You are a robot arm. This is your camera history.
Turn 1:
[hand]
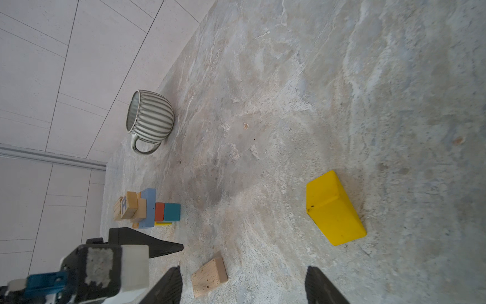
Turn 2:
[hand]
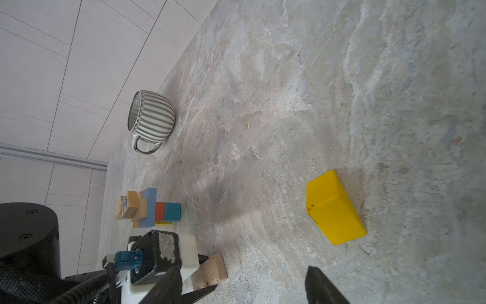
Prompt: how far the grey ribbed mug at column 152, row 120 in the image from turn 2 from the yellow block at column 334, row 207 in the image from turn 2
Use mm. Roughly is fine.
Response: 364 mm.

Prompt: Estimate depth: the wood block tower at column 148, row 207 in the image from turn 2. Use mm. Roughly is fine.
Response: 300 mm.

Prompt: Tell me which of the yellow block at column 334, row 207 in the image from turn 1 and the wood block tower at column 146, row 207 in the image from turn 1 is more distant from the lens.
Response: The wood block tower.

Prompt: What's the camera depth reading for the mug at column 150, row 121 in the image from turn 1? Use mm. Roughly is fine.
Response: 383 mm.

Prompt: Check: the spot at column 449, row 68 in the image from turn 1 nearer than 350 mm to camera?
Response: Yes.

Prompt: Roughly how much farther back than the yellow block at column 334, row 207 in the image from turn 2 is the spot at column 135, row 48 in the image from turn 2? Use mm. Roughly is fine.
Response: 351 mm.

